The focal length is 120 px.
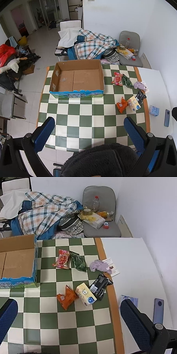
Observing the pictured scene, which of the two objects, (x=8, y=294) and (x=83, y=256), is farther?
(x=83, y=256)

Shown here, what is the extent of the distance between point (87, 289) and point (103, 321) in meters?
0.17

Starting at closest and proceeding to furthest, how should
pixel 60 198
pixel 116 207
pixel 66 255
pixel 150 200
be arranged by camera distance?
pixel 66 255 < pixel 150 200 < pixel 60 198 < pixel 116 207

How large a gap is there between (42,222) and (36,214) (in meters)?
0.11

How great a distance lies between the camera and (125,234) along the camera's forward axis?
121.3 cm

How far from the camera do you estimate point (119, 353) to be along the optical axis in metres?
0.45

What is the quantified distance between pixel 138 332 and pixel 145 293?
24.79 inches

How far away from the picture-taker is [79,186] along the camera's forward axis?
1.15 metres

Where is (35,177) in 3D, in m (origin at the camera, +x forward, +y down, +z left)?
(0.963, -0.939, 0.520)

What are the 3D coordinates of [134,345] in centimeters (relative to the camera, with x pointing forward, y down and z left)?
(47.8, 38.0, -23.9)

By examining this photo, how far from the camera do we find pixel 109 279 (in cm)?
62.7

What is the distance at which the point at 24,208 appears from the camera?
1058 millimetres

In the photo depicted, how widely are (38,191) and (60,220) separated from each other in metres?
0.48

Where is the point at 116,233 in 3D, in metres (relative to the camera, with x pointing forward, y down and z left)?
(1.280, -0.334, -0.304)

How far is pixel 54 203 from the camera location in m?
1.18

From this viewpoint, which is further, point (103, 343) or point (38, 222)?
point (38, 222)

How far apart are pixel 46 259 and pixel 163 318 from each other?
74.9 cm

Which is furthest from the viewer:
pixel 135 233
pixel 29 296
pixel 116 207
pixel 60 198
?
pixel 116 207

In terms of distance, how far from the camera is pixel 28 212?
3.497ft

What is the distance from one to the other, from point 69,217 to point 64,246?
62.0 cm

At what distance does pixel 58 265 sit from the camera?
1.996 feet

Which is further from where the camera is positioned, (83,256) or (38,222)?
(38,222)

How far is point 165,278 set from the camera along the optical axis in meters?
0.70
